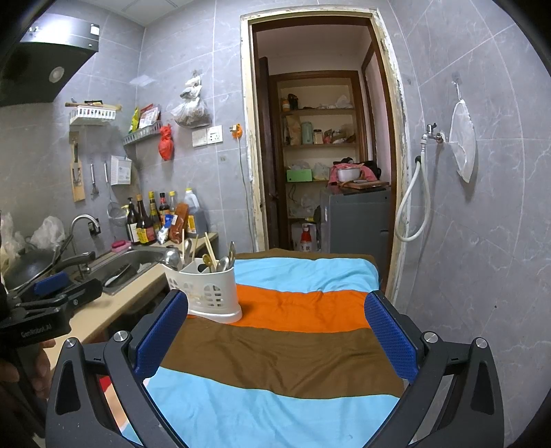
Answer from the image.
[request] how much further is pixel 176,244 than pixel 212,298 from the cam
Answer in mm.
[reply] 548
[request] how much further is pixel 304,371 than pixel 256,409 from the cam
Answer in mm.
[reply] 69
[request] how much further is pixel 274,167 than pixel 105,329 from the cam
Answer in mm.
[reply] 1266
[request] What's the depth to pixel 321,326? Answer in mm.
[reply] 400
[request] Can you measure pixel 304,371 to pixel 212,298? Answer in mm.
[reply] 239
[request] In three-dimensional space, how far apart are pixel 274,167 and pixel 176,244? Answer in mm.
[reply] 1021
